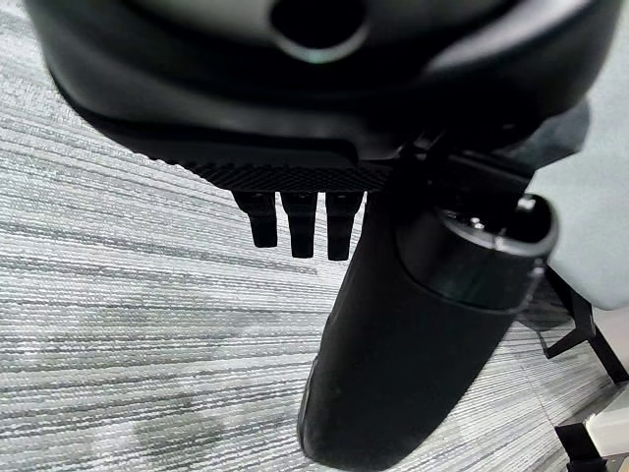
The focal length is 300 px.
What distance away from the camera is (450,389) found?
7.9cm

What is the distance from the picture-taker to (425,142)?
6.1 cm

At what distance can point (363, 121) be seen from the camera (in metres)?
0.055

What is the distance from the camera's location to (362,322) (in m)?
0.078

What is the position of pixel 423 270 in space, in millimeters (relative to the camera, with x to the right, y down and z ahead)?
(21, 5, 65)

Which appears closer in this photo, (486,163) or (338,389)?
(486,163)

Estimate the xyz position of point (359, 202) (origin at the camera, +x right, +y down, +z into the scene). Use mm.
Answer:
(12, -18, 117)

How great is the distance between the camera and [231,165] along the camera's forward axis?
0.236 ft

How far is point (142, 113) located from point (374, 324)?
0.219ft

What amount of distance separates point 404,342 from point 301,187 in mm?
49

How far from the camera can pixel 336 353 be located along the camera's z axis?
8.7 centimetres

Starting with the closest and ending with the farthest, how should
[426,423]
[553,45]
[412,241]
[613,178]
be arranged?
[553,45]
[412,241]
[426,423]
[613,178]

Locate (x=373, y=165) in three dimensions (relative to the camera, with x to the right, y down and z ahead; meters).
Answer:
(0.011, -0.019, 0.069)

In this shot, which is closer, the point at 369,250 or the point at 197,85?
the point at 197,85

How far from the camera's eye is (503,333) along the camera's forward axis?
7.0 cm

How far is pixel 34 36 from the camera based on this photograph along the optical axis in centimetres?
28.9

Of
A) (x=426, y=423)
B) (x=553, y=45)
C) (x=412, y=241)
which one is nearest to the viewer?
(x=553, y=45)

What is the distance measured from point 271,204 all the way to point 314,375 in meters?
0.067

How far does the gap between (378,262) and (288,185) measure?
33 mm

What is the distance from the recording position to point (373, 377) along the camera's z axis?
82 millimetres

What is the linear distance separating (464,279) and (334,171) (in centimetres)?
3.8
